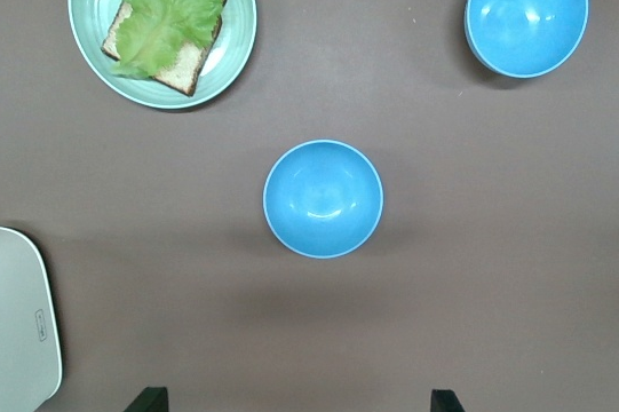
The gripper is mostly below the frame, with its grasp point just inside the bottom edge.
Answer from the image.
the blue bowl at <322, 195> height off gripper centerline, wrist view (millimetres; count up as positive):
73
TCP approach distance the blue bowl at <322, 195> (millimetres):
384
